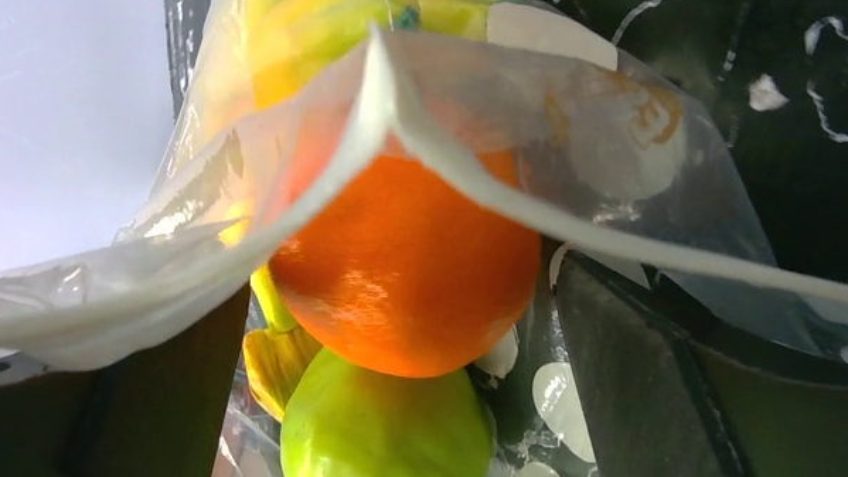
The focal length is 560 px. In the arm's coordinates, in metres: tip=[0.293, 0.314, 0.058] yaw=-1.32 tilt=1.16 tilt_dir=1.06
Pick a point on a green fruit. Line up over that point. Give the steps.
Green fruit: at (385, 453)
Where the gripper would land: (398, 262)
Error right in the picture: about -0.014 m
Error up in the picture: about -0.069 m
Picture right, in the arm's axes = (cos(yaw), sin(yaw)) = (cos(-1.32), sin(-1.32)) = (0.248, -0.969)
Picture up, in the arm's axes = (-sin(yaw), cos(yaw)) = (0.969, 0.248)
Move = error right * picture right + error up * picture up = -0.014 * (0.248, -0.969) + (-0.069) * (0.969, 0.248) = (-0.070, -0.004) m
Target = tip + move = (0.293, 0.314) + (-0.070, -0.004) = (0.223, 0.310) m
Distance to move = sqrt((-0.070)^2 + (-0.004)^2) = 0.070 m
Lined up already (within 0.02 m)? 0.070 >= 0.02, so no
